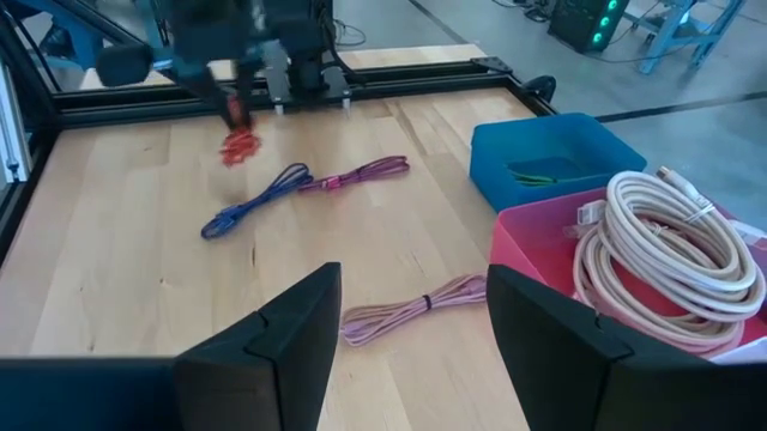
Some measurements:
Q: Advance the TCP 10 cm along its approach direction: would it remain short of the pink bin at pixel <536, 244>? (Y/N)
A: Y
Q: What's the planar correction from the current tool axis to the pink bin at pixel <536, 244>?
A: 15.9 cm right / 12.8 cm down
